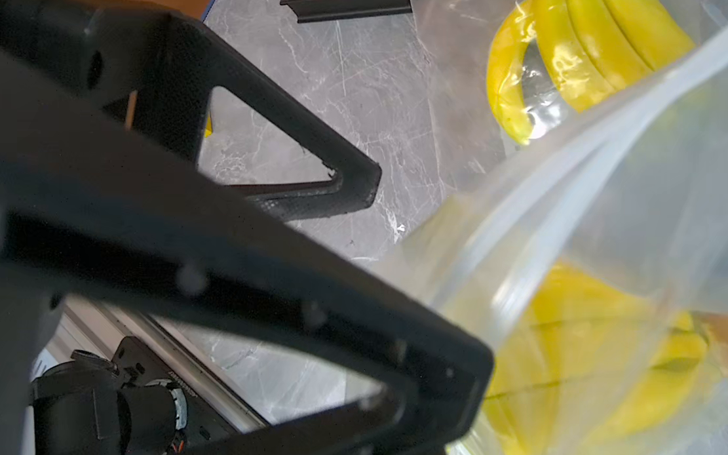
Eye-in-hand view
- point (33,23) distance from lens: 8.5 cm
- point (213,41) compared to point (191,354), nearer: point (213,41)
- measured depth of point (105,86): 10.0 cm
- lens-to-point (419,381) distance: 7.6 cm
- point (250,29) distance from lens: 57.5 cm
- sensor-to-point (656,18) distance: 32.2 cm
